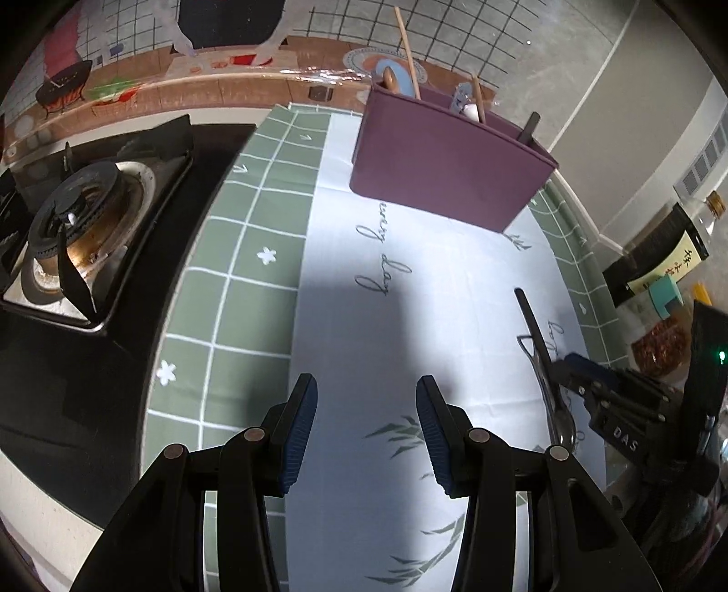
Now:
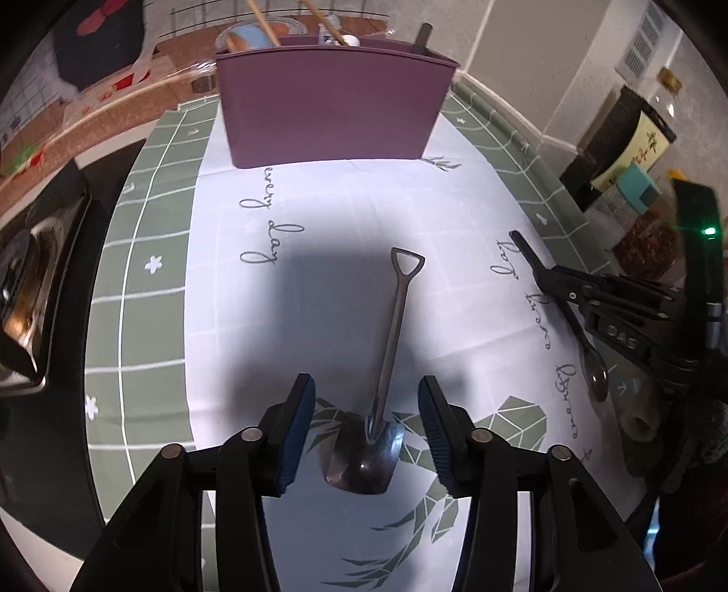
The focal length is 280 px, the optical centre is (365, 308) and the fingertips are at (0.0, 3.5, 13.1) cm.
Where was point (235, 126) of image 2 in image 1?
[370, 158]
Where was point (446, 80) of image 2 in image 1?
[544, 177]
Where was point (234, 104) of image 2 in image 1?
[373, 137]
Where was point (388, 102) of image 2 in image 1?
[496, 183]
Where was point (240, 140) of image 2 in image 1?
[369, 172]
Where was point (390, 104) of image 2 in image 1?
[497, 185]
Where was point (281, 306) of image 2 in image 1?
[388, 334]
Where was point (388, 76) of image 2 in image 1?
[504, 163]
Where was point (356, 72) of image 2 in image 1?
[478, 148]
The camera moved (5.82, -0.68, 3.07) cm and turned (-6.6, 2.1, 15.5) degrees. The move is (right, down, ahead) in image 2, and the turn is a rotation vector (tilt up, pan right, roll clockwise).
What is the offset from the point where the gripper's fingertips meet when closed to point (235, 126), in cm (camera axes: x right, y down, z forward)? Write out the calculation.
Match in image 1: (370, 158)
Lens distortion: too large to triangulate
Estimated depth ≈ 16.2 cm
Right of the camera ≈ -9.8 cm
Down from the camera ≈ -13.7 cm
Offset = (right, down, depth) − fingertips = (-9.8, -13.7, 16.2) − (0.0, 3.5, 13.1) = (-9.8, -17.2, 3.1) cm
Would closing now pinch that exact spot? no
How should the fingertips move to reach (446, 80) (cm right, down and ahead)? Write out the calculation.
Match in image 1: (544, 177)
Lens distortion: too large to triangulate
Estimated depth ≈ 16.2 cm
Right of the camera ≈ 6.5 cm
Down from the camera ≈ -18.2 cm
Offset = (right, down, depth) − fingertips = (6.5, -18.2, 16.2) − (0.0, 3.5, 13.1) = (6.5, -21.7, 3.1) cm
Would closing now pinch that exact spot? no
